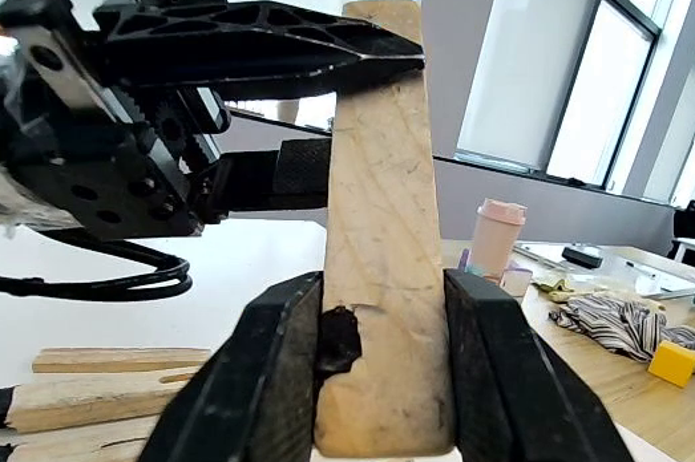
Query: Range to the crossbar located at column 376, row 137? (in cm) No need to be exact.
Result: Around 12 centimeters.
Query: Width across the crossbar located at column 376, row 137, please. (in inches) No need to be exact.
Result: Around 1 inch.
